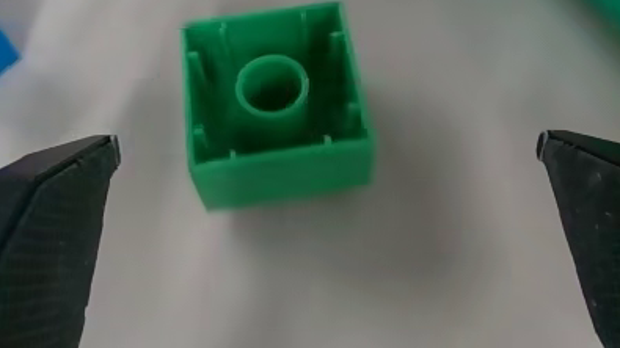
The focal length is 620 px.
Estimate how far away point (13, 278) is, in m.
0.065
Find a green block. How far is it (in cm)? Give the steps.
Pixel: (277, 123)
Edges: (262, 13), (287, 198)
Size in the image = √((287 - 262)² + (198 - 13)²) = 187 px
Real size ≈ 3.6 cm
Depth = focal length · real size / size in the image = 620 · 3.6 / 187 = 11.9 cm
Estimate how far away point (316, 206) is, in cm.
12.2
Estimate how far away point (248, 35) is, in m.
0.120
